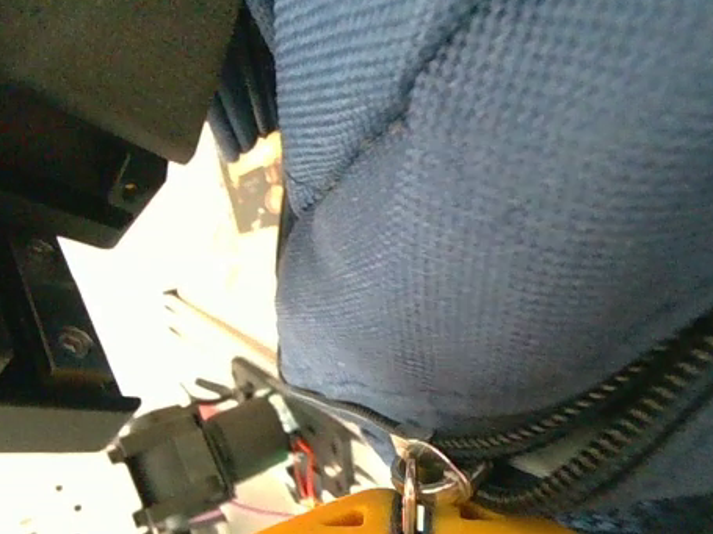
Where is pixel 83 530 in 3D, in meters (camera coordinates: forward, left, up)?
(0.421, 0.182, -0.177)

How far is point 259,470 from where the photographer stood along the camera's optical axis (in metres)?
0.521

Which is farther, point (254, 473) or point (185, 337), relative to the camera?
point (185, 337)

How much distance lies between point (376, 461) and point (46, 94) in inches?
16.04

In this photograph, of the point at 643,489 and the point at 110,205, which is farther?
the point at 110,205

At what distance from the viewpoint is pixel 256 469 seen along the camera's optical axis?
51.8 cm

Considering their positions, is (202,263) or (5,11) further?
(202,263)

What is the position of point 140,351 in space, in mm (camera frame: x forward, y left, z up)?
(799, 271, -107)

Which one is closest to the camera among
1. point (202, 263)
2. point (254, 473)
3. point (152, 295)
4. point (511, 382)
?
point (511, 382)

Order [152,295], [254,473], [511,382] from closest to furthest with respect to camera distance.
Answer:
[511,382] → [254,473] → [152,295]

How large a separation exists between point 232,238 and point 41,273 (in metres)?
0.467

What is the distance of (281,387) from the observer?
55.3cm

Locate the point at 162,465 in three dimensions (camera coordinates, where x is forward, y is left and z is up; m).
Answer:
(0.461, 0.142, -0.147)

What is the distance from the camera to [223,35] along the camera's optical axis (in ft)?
0.278

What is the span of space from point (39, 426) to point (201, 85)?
5.1 cm

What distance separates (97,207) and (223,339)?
0.560 meters

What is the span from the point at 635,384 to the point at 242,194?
0.469 metres

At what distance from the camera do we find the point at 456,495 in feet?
0.264

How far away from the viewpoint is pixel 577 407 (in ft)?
0.228

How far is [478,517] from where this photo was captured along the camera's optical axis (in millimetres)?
78

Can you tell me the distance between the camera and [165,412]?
1.620 ft

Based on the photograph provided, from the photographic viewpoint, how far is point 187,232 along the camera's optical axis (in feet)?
2.140
